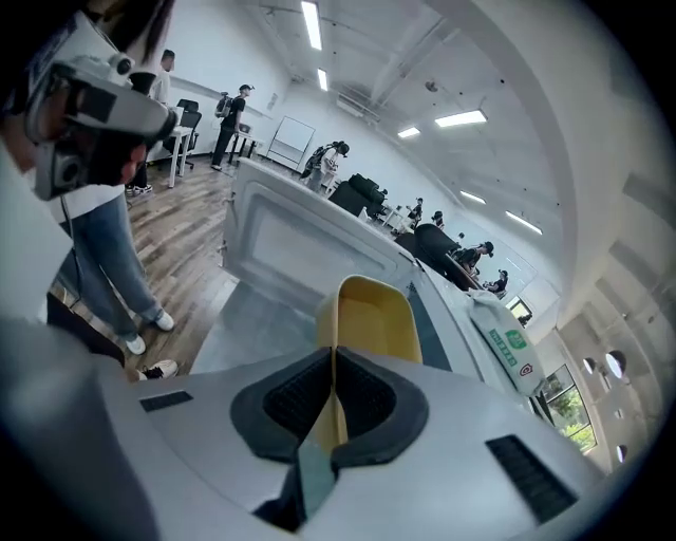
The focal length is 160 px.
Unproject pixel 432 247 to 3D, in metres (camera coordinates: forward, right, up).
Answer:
(0.772, 0.517, 0.103)

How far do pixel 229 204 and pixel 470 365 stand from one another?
0.424m

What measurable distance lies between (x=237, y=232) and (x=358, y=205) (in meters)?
1.649

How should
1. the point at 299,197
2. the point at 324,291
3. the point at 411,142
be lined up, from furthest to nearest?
1. the point at 411,142
2. the point at 324,291
3. the point at 299,197

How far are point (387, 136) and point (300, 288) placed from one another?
6.095 m

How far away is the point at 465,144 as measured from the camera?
292.5 cm

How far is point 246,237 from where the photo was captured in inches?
11.32

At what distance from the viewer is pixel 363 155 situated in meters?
4.709

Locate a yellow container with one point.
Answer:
[370, 317]

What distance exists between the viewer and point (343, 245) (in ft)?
0.897

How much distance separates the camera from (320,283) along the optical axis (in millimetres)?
328

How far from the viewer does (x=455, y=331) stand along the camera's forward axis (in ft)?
0.535

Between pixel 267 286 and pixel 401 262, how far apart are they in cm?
29.2

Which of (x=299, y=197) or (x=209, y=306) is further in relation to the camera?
(x=209, y=306)

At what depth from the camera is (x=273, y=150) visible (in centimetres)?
460.1

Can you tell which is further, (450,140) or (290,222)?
(450,140)

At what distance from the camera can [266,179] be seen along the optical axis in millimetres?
224

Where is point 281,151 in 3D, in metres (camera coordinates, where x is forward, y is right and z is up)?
(4.636, -1.854, 3.971)
